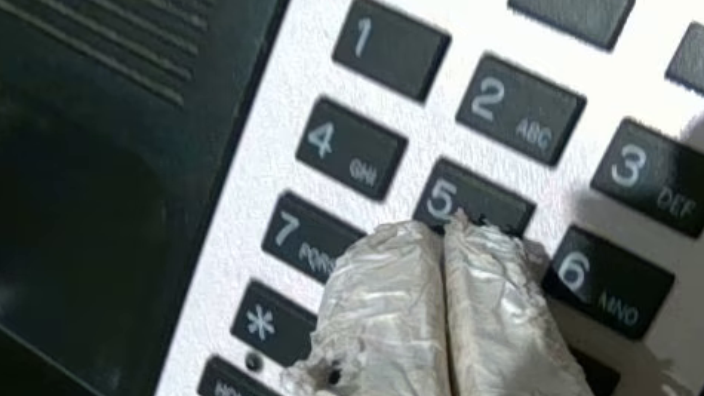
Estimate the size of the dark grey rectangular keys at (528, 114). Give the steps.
True size ≈ 1.4 cm
Endpoints: (470, 86), (570, 134)
Apparent size = sqrt((570 - 470)^2 + (134 - 86)^2) = 111 px
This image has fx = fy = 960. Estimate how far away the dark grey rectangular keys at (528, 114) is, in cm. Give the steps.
Distance = focal length * true size / apparent size = 960 * 1.4 / 111 = 12.1 cm
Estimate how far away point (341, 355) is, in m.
0.10
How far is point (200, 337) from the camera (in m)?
0.15
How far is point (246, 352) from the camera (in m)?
0.15
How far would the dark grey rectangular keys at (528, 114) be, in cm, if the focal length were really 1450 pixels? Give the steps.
Distance = focal length * true size / apparent size = 1450 * 1.4 / 111 = 18.3 cm
